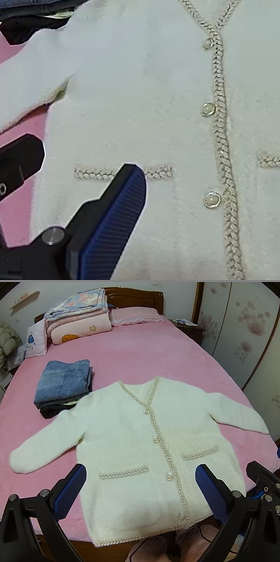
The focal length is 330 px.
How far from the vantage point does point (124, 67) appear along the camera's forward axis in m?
0.547

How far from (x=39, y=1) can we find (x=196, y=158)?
0.477 m

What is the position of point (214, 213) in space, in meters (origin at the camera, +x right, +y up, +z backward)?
(0.086, -0.091, -0.391)

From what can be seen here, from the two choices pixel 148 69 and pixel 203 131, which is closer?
pixel 203 131

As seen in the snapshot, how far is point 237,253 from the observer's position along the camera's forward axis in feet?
1.194

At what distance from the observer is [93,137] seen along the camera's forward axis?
51.0cm

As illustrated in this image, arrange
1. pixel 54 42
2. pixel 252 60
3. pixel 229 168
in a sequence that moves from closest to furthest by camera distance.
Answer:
pixel 229 168
pixel 252 60
pixel 54 42

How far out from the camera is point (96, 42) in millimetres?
599

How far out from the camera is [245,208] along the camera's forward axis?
0.383m

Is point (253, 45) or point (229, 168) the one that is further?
point (253, 45)

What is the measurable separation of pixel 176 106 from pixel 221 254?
22.1 centimetres

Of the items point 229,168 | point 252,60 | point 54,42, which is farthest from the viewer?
point 54,42

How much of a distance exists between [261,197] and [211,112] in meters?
0.141

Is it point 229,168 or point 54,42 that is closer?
point 229,168

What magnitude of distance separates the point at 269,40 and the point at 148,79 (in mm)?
205

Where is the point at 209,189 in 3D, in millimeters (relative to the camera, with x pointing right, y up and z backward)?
(85, -63, -406)

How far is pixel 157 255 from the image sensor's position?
402 mm

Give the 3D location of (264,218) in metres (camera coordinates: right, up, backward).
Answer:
(0.142, -0.098, -0.371)

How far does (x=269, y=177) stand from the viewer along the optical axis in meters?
0.387

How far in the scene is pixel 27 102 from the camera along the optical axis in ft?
1.975

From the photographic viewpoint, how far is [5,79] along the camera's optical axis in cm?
65.6

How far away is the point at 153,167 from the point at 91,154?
4.06 inches

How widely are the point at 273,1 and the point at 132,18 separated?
265 mm
